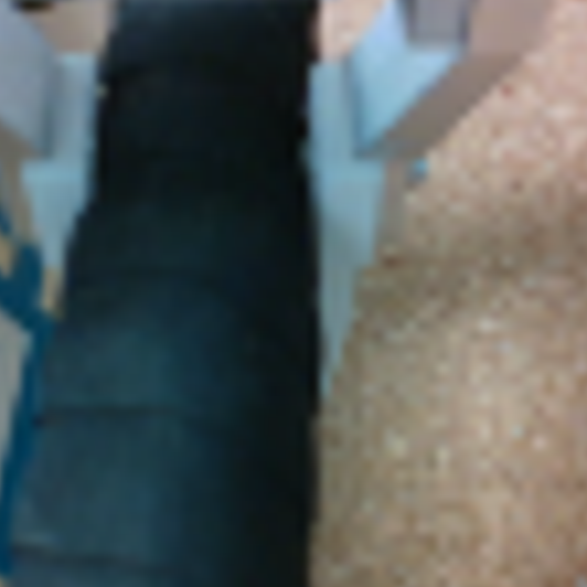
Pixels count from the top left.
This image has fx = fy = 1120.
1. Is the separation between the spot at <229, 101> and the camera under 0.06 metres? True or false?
false
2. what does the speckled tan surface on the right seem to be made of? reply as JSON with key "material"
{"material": "possibly terrazzo or speckled stone"}
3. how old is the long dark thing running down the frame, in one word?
Unknown
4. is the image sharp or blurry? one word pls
Blurry
